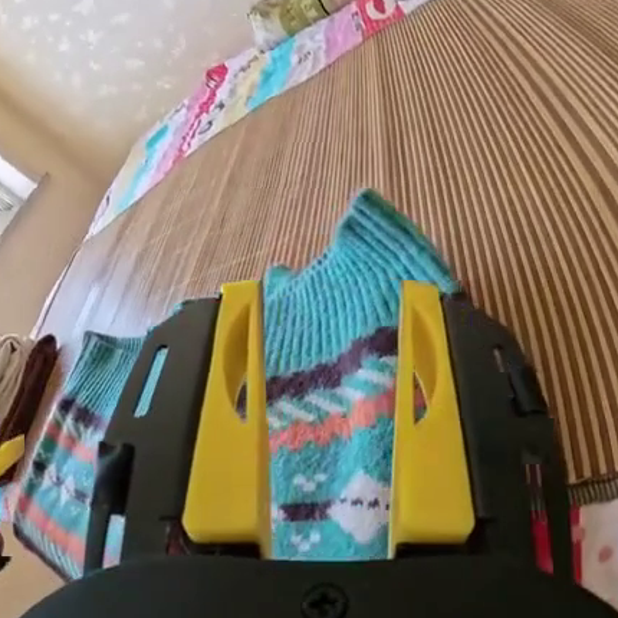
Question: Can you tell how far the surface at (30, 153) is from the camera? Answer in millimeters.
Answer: roughly 2022 mm

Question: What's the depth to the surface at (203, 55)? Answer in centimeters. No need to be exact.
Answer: roughly 171 cm

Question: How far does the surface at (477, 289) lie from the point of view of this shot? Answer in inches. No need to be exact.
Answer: roughly 13 in

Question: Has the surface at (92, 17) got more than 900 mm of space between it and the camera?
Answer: yes

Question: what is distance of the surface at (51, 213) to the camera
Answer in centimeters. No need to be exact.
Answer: roughly 208 cm

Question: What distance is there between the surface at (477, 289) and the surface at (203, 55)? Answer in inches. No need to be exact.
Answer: roughly 78 in

